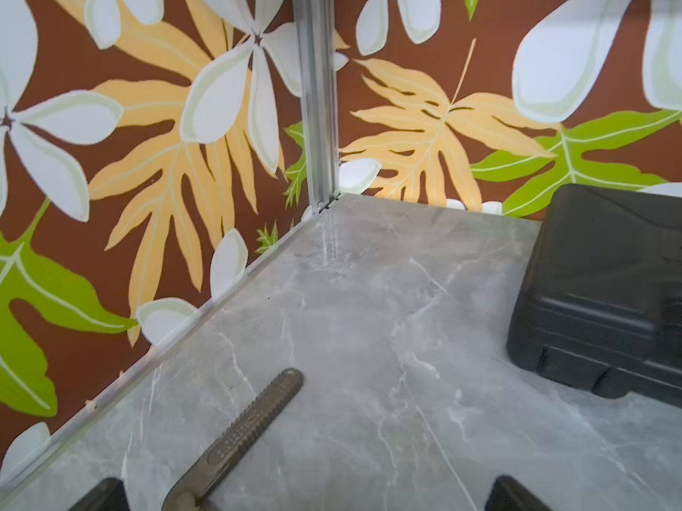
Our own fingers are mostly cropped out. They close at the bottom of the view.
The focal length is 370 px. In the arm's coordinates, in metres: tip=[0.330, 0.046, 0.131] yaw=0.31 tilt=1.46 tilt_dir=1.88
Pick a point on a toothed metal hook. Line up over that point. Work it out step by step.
Toothed metal hook: pixel (225, 468)
Where the gripper would land: below the picture
Gap right in the picture ≈ -0.054 m
Gap up in the picture ≈ 0.078 m
Picture right, in the arm's axes = (cos(yaw), sin(yaw)) = (cos(0.31), sin(0.31)) = (0.952, 0.305)
Picture up, in the arm's axes = (-sin(yaw), cos(yaw)) = (-0.305, 0.952)
Move = gap right · picture right + gap up · picture up = -0.054 · (0.952, 0.305) + 0.078 · (-0.305, 0.952) = (-0.075, 0.058) m
New position = tip + move = (0.330, 0.046) + (-0.075, 0.058) = (0.255, 0.104) m
Length of the move = √((-0.075)² + 0.058²) = 0.095 m
Lined up to begin with (within 0.02 m)? 0.095 ≥ 0.02, so no
